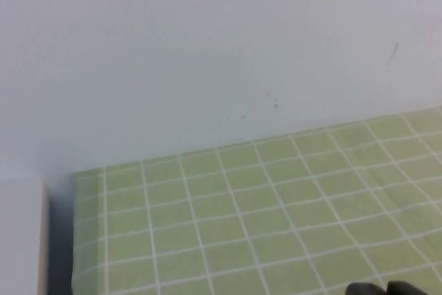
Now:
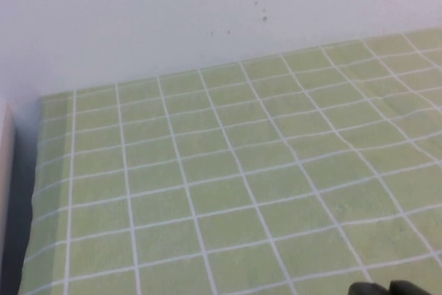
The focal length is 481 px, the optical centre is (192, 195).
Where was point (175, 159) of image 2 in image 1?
[198, 247]
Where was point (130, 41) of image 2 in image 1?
[155, 126]
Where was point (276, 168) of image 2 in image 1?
[288, 261]
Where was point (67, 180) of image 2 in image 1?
[102, 266]
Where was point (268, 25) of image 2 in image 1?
[280, 111]
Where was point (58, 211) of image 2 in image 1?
out of view
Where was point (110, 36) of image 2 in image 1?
[138, 122]
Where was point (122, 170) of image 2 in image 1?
[151, 258]
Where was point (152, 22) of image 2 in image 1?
[175, 111]
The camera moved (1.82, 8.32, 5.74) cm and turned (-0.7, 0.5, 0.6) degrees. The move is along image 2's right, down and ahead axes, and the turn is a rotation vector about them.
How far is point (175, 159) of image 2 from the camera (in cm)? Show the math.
Match in image 1: (198, 247)
Lens distortion: small
Corrected for the turn = (198, 247) rotated by (0.7, -0.5, -0.6) degrees = (194, 241)
Parallax in y = 241 - 159 = 82 px
Pixels from centre = 241 - 195 = 46 px
Depth = (focal length * move down - pixels from centre * move ahead) / parallax = (481 * 8.32 - 46 * 5.74) / 82 = (4001.92 - 264.04) / 82 = 3737.88 / 82 = 45.6 cm
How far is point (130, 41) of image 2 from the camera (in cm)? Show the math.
Match in image 1: (155, 126)
Lens distortion: small
Corrected for the turn = (155, 126) rotated by (0.7, -0.5, -0.6) degrees = (150, 120)
Parallax in y = 120 - 41 = 79 px
Pixels from centre = 120 - 195 = -75 px
Depth = (focal length * move down - pixels from centre * move ahead) / parallax = (481 * 8.32 - (-75) * 5.74) / 79 = (4001.92 - (-430.5)) / 79 = 4432.42 / 79 = 56.1 cm
